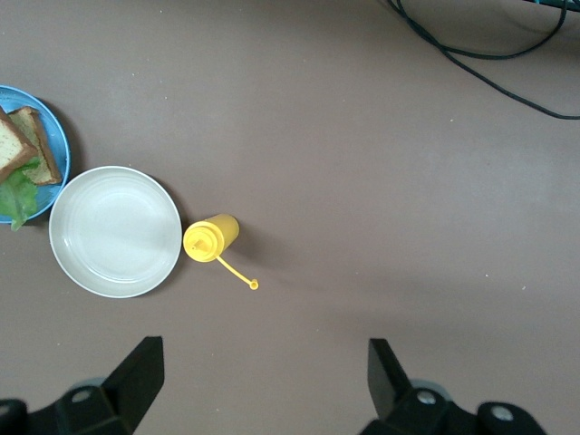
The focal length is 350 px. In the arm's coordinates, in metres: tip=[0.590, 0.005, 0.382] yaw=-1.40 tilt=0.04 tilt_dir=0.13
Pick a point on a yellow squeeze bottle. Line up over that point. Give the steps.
Yellow squeeze bottle: pixel (208, 237)
Where the gripper would land: (282, 239)
Gap right in the picture: about -0.080 m
Gap up in the picture: about 0.022 m
Picture right, in the arm's axes = (cos(yaw), sin(yaw)) = (cos(-1.40), sin(-1.40)) = (0.170, -0.985)
Picture up, in the arm's axes = (-sin(yaw), cos(yaw)) = (0.985, 0.170)
Move = gap right * picture right + gap up * picture up = -0.080 * (0.170, -0.985) + 0.022 * (0.985, 0.170) = (0.008, 0.083) m
Target = tip + move = (0.590, 0.005) + (0.008, 0.083) = (0.598, 0.088) m
Distance to move = sqrt(0.008^2 + 0.083^2) = 0.083 m
Lined up before the move (within 0.02 m)? 0.083 >= 0.02, so no
